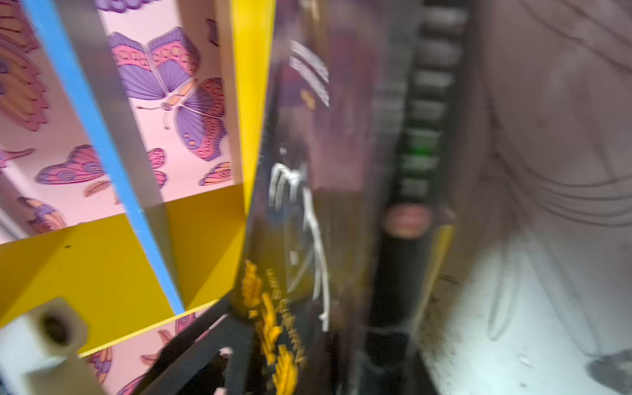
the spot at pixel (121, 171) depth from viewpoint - 0.297 m
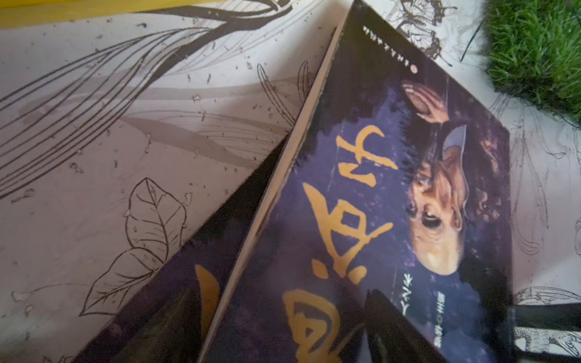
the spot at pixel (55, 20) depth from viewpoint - 0.103 m
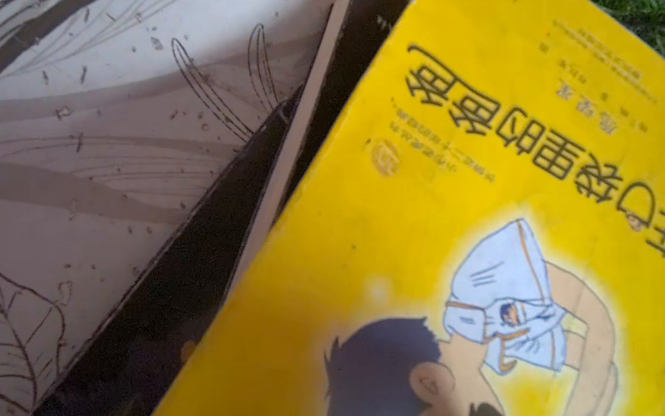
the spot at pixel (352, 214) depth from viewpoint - 0.104 m
